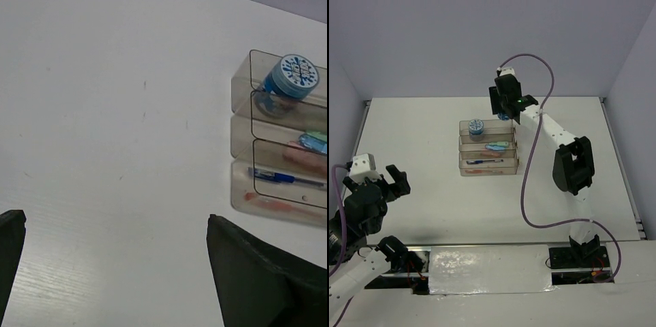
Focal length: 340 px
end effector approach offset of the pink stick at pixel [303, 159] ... 23.3 cm
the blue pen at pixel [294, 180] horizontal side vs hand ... Right
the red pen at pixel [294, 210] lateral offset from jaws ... Right 22.4 cm
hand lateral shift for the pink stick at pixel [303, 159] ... Right 24.3 cm
